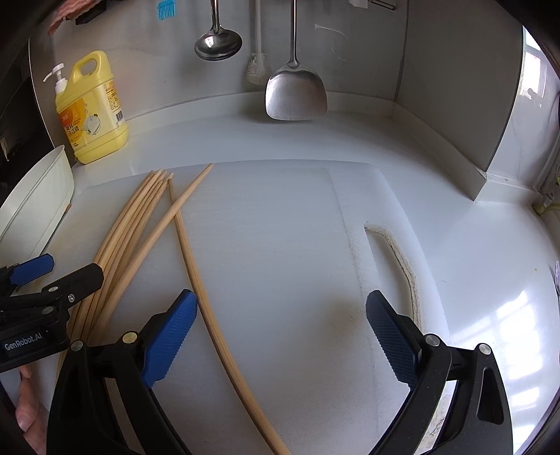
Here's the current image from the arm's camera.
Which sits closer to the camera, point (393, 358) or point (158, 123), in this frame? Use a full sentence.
Of the two, point (393, 358) and point (158, 123), the one nearest the camera is point (393, 358).
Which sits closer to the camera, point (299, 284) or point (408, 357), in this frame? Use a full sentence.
Of the two, point (299, 284) and point (408, 357), the one nearest the camera is point (408, 357).
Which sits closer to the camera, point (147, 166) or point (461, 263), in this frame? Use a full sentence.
Of the two, point (147, 166) and point (461, 263), the one nearest the camera is point (461, 263).
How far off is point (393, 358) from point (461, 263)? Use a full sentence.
The estimated distance from point (393, 358) to point (461, 263) is 5 inches.
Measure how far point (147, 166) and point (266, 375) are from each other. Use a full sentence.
Point (147, 166) and point (266, 375) are 11 inches apart.
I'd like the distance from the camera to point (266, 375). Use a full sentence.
Measured from the camera, point (266, 375) is 4 inches away.
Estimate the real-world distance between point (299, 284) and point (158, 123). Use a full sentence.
The distance from point (299, 284) to point (158, 123) is 16 inches.
